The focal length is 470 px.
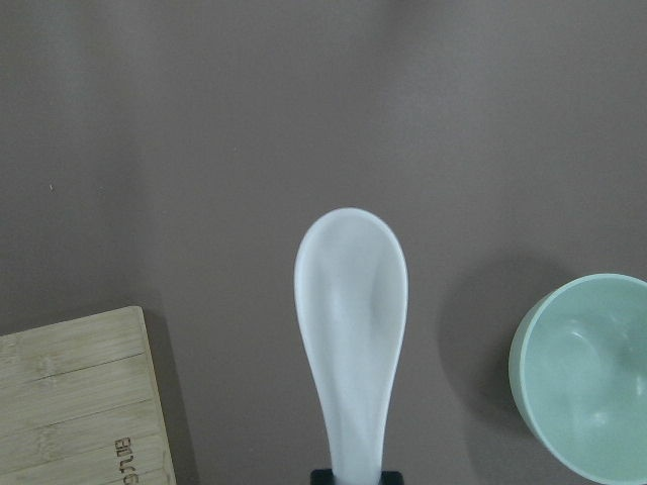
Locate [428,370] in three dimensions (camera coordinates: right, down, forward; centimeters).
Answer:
(7.7, 9.2, 34.7)

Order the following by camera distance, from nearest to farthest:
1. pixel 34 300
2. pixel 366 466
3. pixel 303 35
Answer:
pixel 366 466, pixel 34 300, pixel 303 35

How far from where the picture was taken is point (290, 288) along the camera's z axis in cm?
34.9

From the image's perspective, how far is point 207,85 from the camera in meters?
0.371

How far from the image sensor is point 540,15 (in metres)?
0.411

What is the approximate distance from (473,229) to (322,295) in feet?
0.787

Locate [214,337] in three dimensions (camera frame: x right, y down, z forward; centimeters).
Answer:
(-7.8, 6.7, 33.8)

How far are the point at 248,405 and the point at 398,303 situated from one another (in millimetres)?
207

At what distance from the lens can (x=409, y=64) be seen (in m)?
0.391

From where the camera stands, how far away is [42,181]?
1.135 ft

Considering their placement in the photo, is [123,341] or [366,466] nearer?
[366,466]

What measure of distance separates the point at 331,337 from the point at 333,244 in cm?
4.8

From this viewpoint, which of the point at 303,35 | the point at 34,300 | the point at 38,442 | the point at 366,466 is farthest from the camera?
the point at 303,35

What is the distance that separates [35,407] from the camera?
304mm

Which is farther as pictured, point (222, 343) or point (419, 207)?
point (419, 207)

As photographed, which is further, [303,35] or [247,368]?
[303,35]

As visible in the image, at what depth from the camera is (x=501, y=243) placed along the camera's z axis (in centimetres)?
37.1

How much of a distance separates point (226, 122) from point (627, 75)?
34.7 cm

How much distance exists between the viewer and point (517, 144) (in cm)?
38.7

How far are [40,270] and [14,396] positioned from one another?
86 mm

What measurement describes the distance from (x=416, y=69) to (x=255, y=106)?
13.7 centimetres

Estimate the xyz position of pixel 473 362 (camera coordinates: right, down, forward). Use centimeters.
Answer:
(11.2, 8.7, 35.1)

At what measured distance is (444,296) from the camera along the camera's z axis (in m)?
0.358
